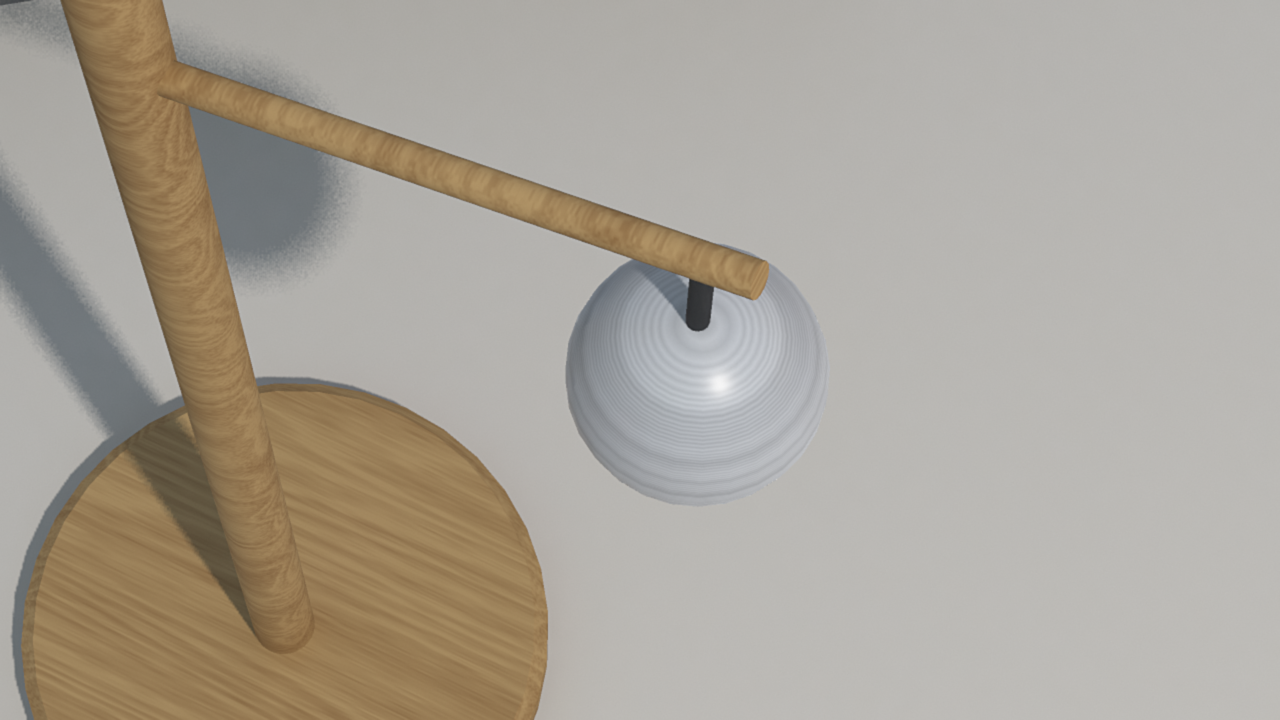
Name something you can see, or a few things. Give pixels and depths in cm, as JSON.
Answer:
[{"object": "ball", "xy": [695, 385], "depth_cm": 45.3}]

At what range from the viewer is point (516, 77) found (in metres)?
0.792

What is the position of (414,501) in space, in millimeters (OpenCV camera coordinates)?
(-50, 32, 739)

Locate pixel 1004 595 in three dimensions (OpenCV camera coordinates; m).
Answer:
(0.082, 0.053, 0.748)

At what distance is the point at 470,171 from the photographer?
0.445 meters

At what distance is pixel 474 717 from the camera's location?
72.1cm

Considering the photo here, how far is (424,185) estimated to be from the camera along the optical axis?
1.472 feet

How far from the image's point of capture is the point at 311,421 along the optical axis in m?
0.745

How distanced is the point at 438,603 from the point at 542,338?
0.073m

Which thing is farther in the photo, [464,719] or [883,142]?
[883,142]

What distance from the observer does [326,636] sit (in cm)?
72.7

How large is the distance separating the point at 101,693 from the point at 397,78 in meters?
0.168

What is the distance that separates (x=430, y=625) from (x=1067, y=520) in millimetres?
148

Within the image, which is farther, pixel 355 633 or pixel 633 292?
pixel 355 633

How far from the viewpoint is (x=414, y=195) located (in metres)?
0.781

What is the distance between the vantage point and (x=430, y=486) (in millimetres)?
740

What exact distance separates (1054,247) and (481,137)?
0.453ft

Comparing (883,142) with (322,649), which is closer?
(322,649)
